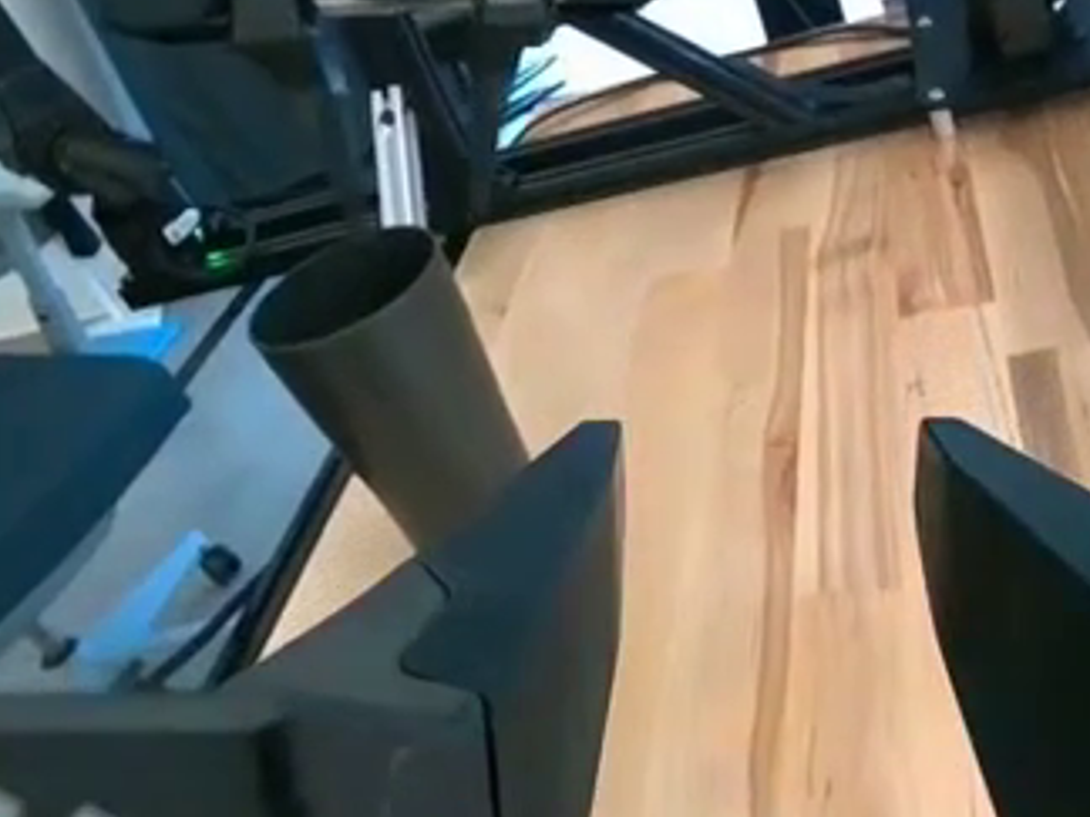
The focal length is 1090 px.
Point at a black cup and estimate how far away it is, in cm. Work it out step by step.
Pixel: (365, 331)
Edge pixels: (325, 432), (476, 331)
Span in pixels = √((476 − 325)² + (432 − 331)²) = 182 px
Physical span ≈ 6.7 cm
Distance from the camera = focal length × physical span / span in pixels = 1090 × 6.7 / 182 = 40.1 cm
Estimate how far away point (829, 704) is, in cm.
34.9
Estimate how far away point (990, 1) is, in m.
0.609
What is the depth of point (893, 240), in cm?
55.5
